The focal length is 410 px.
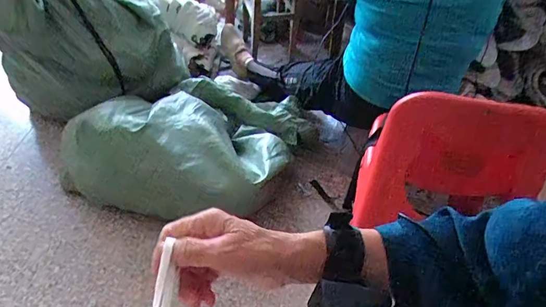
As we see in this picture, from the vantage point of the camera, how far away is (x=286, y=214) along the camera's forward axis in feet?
3.806

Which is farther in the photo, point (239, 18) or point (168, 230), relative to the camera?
point (239, 18)

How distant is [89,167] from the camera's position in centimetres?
115.0

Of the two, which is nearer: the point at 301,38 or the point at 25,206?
the point at 25,206

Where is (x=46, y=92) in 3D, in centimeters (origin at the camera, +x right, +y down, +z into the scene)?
(-76.2, -20.6, 136.0)

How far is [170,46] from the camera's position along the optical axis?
143.3 centimetres

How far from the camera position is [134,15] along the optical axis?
1311 millimetres

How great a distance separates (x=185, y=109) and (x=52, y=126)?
2.018 feet

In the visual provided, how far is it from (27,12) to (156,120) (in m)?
0.532

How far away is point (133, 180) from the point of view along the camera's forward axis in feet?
3.669

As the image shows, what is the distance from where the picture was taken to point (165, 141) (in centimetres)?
106.3

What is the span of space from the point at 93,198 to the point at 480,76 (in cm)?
136.7

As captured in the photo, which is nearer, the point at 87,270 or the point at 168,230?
the point at 168,230

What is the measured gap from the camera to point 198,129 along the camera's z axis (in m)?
1.115

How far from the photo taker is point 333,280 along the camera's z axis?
0.355 metres

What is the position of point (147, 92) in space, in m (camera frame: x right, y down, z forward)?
(-0.402, -0.196, 1.295)

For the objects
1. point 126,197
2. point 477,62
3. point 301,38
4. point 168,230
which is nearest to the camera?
point 168,230

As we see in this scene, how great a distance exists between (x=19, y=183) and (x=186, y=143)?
59.3 centimetres

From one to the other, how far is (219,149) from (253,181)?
0.127 meters

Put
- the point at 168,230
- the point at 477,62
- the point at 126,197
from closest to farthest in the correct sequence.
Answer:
1. the point at 168,230
2. the point at 126,197
3. the point at 477,62

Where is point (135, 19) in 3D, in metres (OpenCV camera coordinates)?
(-0.447, -0.435, 1.314)

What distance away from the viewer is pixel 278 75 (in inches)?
59.17

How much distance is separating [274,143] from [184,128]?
0.871ft
